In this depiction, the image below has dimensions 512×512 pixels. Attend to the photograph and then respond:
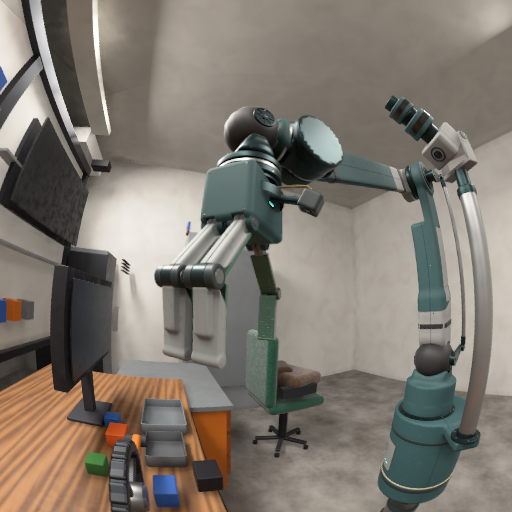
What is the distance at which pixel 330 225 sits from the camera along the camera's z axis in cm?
435.5

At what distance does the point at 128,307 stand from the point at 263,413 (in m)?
2.212

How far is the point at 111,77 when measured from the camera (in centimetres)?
153.2

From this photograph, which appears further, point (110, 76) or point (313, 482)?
point (110, 76)

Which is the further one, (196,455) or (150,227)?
(150,227)

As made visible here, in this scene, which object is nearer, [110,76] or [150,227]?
[110,76]

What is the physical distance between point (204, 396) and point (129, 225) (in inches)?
105.51

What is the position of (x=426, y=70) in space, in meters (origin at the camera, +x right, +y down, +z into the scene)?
(1.612, -1.754, 1.266)

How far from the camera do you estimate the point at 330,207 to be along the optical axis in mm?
4449

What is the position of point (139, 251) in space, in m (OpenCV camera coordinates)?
(-1.637, -0.063, 2.994)

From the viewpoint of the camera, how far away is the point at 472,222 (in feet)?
1.284

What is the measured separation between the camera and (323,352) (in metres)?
3.794

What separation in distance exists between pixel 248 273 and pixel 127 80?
2.554 meters

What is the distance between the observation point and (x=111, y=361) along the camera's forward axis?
2490mm

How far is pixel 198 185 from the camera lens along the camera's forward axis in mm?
3499

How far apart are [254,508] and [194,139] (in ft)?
12.092

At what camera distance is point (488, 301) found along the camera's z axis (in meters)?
0.338

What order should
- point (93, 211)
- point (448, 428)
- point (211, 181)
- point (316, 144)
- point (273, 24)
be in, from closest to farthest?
point (211, 181) < point (316, 144) < point (448, 428) < point (273, 24) < point (93, 211)

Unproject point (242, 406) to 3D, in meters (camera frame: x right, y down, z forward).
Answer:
(-0.162, 1.812, 2.397)

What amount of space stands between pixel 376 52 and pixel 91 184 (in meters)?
3.959

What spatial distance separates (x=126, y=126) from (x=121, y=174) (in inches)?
36.97

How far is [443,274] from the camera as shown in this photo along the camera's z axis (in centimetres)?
54.0

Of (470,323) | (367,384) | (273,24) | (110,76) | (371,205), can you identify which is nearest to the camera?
(273,24)
